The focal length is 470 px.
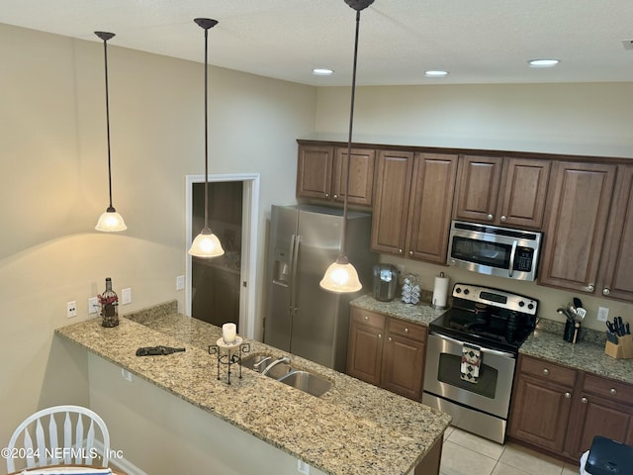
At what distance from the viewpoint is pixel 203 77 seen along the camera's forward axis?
12.1ft

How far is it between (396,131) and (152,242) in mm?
2499

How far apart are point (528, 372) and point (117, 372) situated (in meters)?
2.97

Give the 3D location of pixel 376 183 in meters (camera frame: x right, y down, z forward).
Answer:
(0.56, -0.50, 4.39)

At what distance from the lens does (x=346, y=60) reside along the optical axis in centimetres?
308

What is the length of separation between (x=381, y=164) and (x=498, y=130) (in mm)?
1046

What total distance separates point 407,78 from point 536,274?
1876 mm

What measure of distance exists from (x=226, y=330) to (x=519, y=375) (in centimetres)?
239

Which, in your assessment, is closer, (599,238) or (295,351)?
(599,238)

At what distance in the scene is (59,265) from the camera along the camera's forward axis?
3.02 metres

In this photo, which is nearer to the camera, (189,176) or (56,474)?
(56,474)

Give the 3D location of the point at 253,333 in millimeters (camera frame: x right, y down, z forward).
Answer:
(-629, 966, 4715)

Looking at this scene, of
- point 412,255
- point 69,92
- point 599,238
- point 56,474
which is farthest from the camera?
point 412,255

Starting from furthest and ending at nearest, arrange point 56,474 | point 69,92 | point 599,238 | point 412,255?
point 412,255
point 599,238
point 69,92
point 56,474

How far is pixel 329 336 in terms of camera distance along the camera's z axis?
435cm

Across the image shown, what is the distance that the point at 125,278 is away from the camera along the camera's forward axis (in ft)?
11.3

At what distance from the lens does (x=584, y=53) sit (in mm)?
2488

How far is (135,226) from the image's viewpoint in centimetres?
342

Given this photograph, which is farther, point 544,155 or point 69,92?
point 544,155

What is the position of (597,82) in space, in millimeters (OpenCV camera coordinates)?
(2144, -1179, 3588)

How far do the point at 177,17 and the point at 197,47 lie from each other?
2.76 feet

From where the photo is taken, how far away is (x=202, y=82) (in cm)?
370

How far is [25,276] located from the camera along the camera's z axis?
9.32ft
